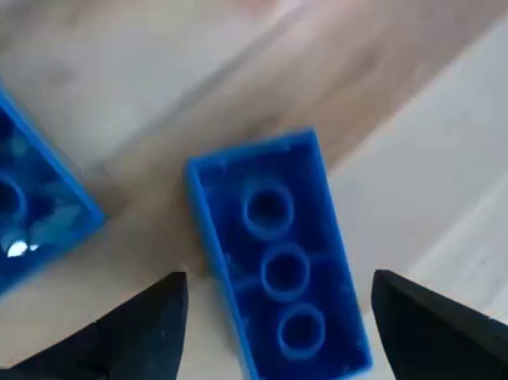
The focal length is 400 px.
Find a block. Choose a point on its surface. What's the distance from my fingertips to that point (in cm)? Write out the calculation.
Where the fingertips would meet: pixel (285, 286), depth ≈ 10.9 cm
Block: pixel (259, 198), depth ≈ 9.9 cm
Forward = object depth − fingertip depth = 9.9 − 10.9 = -1.0 cm
Right of the fingertips ≈ -0.8 cm
Down from the fingertips ≈ -2.4 cm
Distance = √(forward² + right² + down²) = √((-1.0)² + (-0.8)² + (-2.4)²) = 2.7 cm
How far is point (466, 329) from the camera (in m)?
0.070
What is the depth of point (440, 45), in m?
0.137
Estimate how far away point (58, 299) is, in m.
0.105
